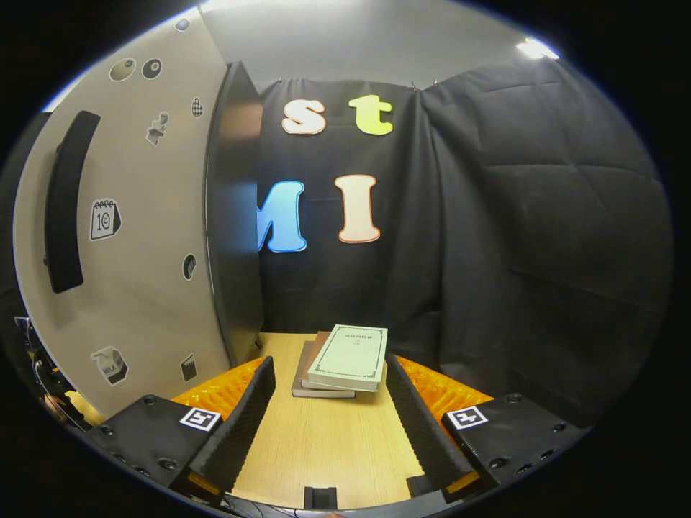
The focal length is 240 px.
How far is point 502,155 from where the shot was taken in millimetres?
541

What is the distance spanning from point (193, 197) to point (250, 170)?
29.8cm

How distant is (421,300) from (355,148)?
738 millimetres

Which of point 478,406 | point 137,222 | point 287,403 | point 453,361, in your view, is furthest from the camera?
point 453,361

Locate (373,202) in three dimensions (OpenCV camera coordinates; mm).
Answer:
(109, -248, 857)

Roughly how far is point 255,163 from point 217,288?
1.480 feet

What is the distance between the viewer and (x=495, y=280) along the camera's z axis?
0.613m

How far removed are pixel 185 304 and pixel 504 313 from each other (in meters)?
0.820

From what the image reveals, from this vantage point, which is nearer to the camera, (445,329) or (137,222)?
(137,222)

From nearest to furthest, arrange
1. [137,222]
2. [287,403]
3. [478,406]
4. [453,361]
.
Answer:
[478,406] < [137,222] < [287,403] < [453,361]

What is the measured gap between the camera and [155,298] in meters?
0.217

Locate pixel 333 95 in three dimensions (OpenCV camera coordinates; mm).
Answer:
(-37, -865, 806)

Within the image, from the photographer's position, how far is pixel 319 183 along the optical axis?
82.5 centimetres

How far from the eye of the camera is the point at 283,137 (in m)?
0.787

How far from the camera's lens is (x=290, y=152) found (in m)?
0.797

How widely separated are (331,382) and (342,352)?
95 millimetres

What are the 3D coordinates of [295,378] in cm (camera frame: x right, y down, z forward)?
(-13.0, 36.6, 52.8)

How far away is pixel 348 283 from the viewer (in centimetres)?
87.9

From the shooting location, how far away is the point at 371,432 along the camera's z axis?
35.4 cm

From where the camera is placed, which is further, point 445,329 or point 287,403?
point 445,329

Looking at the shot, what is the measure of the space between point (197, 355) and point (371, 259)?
70.1 centimetres

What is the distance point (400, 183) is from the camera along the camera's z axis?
86.0 cm

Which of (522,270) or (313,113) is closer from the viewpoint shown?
(522,270)
